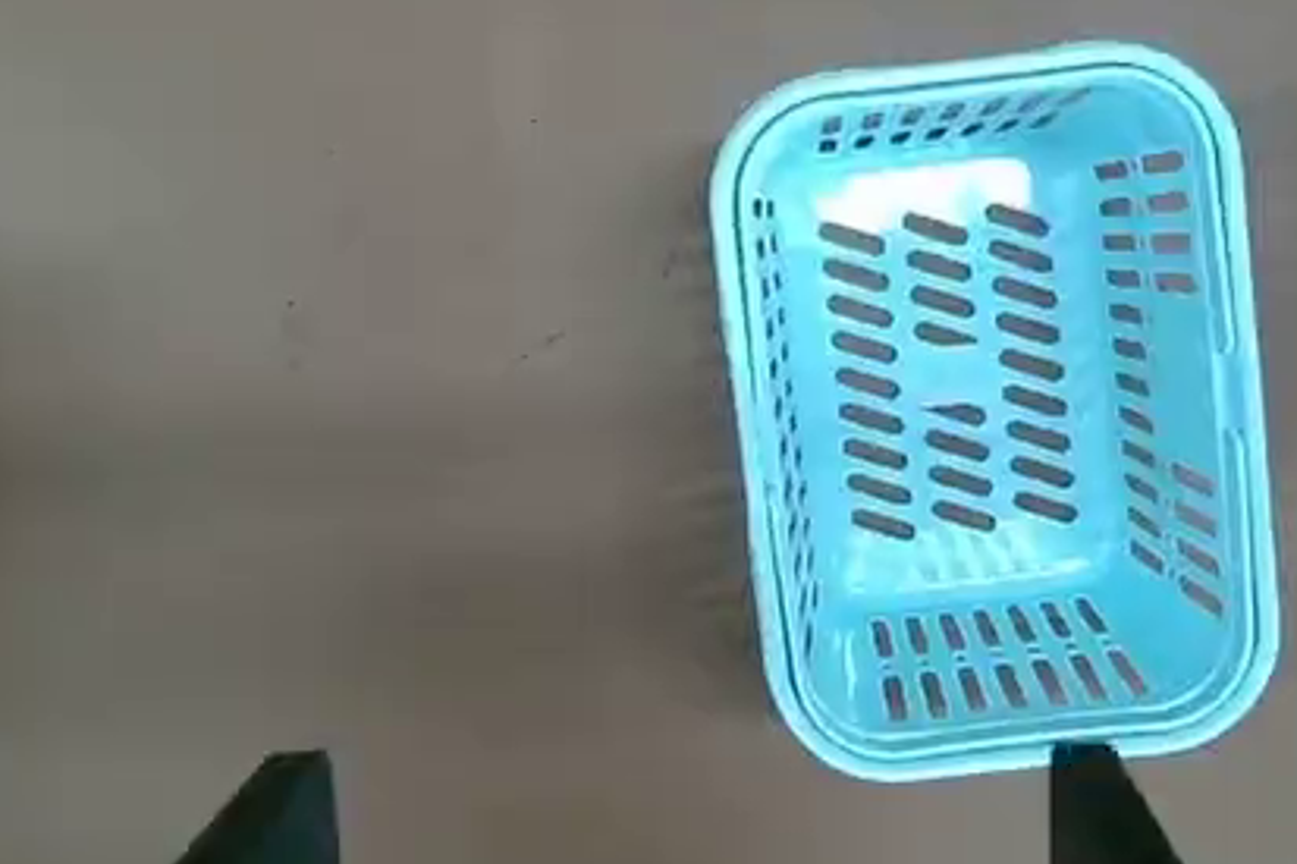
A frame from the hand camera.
- the blue basket at [987, 453] physical width: 19.8 centimeters
- the blue basket at [987, 453] depth: 61.2 centimeters
